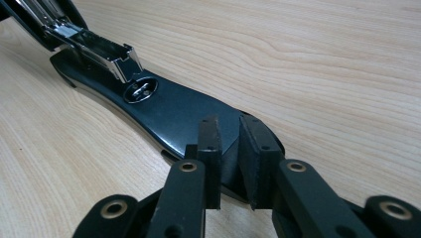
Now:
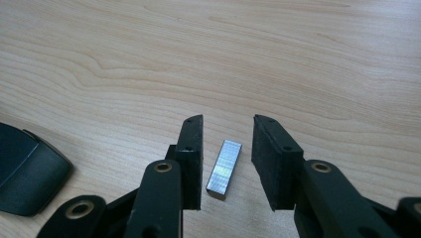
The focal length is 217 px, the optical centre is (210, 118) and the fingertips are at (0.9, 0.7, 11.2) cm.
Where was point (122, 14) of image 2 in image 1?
[283, 2]
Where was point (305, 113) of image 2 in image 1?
out of view
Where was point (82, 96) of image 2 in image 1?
[263, 76]
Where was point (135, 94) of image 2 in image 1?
[333, 81]
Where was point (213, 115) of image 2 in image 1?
out of view
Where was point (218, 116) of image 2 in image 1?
out of view
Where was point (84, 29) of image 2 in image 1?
[243, 14]
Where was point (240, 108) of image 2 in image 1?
out of view
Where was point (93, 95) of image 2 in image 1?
[277, 76]
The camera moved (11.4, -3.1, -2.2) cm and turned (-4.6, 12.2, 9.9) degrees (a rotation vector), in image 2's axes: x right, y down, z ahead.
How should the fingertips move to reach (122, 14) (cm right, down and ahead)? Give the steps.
Same point in image 1: (283, 2)
Lens distortion: small
With the camera's turn undone = (283, 2) rotated by (4.6, -12.2, -9.9) degrees = (214, -24)
Shift in x = 214 - 122 = 92 px
Pixels from centre = 214 - 210 = 4 px
Depth = (focal length · move right - pixels from centre · move ahead) / shift = (217 · 11.4 - 4 · (-2.2)) / 92 = (2473.8 - (-8.8)) / 92 = 2482.6 / 92 = 27.0 cm
Right of the camera ≈ -11.0 cm
Down from the camera ≈ -13.2 cm
From the fingertips = (right, down, depth) - fingertips = (-11.0, -13.2, 27.0) - (0.9, 0.7, 11.2) = (-11.9, -13.9, 15.8) cm
Between the fingers? no
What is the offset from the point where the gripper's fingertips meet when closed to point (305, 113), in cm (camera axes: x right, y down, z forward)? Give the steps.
Same point in image 1: out of view, so can't triangulate
Depth ≈ 16.4 cm
Right of the camera = (x - centre x) · depth / focal length = (305 - 210) · 16.4 / 217 = 7.2 cm
Down from the camera = (y - centre y) · depth / focal length = (113 - 118) · 16.4 / 217 = -0.4 cm
From the fingertips = (right, down, depth) - fingertips = (7.2, -0.4, 16.4) - (0.9, 0.7, 11.2) = (6.3, -1.1, 5.2) cm
Between the fingers? no
